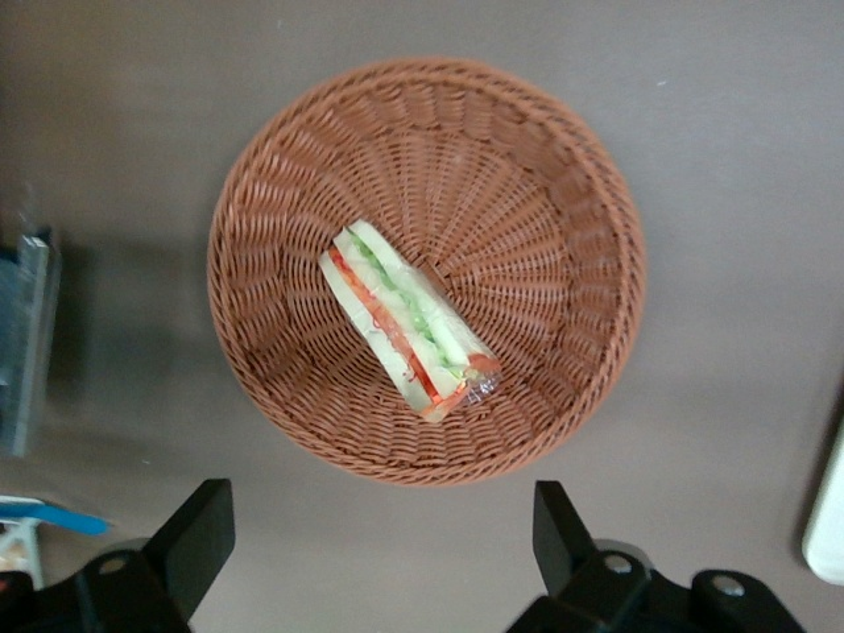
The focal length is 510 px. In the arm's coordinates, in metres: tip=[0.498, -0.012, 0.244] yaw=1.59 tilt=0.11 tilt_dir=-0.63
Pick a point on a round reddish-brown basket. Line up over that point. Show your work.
Round reddish-brown basket: at (554, 199)
Where the gripper would land: (417, 356)
Offset right in the picture ≈ 0.091 m
Offset up in the picture ≈ 0.085 m
Picture right, in the arm's axes = (cos(yaw), sin(yaw)) = (cos(1.59), sin(1.59)) = (-0.019, 1.000)
Picture up, in the arm's axes = (-sin(yaw), cos(yaw)) = (-1.000, -0.019)
Move = offset right · picture right + offset up · picture up = 0.091 · (-0.019, 1.000) + 0.085 · (-1.000, -0.019) = (-0.087, 0.089) m
Goal = tip + move = (0.498, -0.012) + (-0.087, 0.089) = (0.411, 0.077) m
Distance to move = √((-0.087)² + 0.089²) = 0.124 m
Lined up before moving (within 0.02 m)? 0.124 ≥ 0.02, so no
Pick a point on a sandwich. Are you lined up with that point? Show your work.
Sandwich: at (410, 322)
Where the gripper would land: (417, 356)
Offset right in the picture ≈ -0.006 m
Offset up in the picture ≈ 0.016 m
Picture right, in the arm's axes = (cos(yaw), sin(yaw)) = (cos(1.59), sin(1.59)) = (-0.019, 1.000)
Picture up, in the arm's axes = (-sin(yaw), cos(yaw)) = (-1.000, -0.019)
Move = offset right · picture right + offset up · picture up = -0.006 · (-0.019, 1.000) + 0.016 · (-1.000, -0.019) = (-0.016, -0.006) m
Goal = tip + move = (0.498, -0.012) + (-0.016, -0.006) = (0.482, -0.018) m
Distance to move = √((-0.016)² + (-0.006)²) = 0.017 m
Lined up (within 0.02 m)? 0.017 < 0.02, so yes
